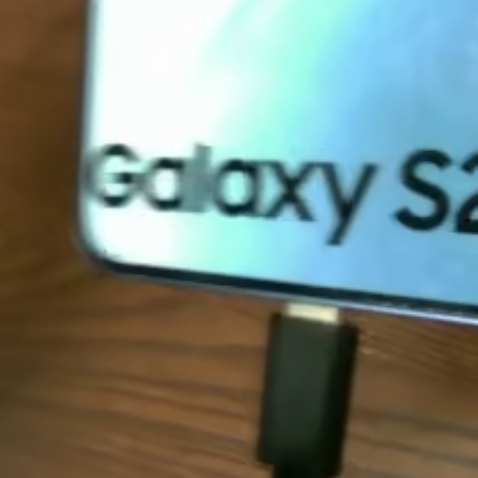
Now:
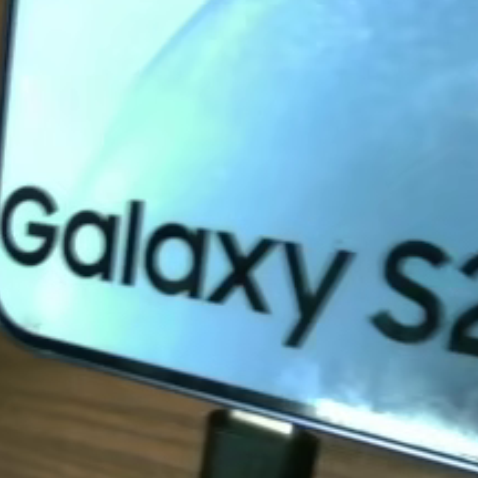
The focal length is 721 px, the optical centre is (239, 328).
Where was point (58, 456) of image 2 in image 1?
[108, 428]
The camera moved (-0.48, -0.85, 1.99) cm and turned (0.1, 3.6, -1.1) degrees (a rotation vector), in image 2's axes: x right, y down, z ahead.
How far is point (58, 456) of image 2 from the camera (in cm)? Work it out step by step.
Match in image 1: (108, 428)
Lens distortion: small
Without the rotation = (108, 428) rotated by (-0.1, -3.6, 1.1) degrees = (59, 428)
Shift in y = 428 − 456 = -28 px
Pixels from centre = 428 − 328 = 100 px
Depth = (focal length × move down − pixels from centre × move ahead) ÷ shift = (721 × (-0.85) − 100 × 1.99) ÷ (-28) = (-612.85 − 199) ÷ (-28) = -811.85 ÷ (-28) = 29.0 cm
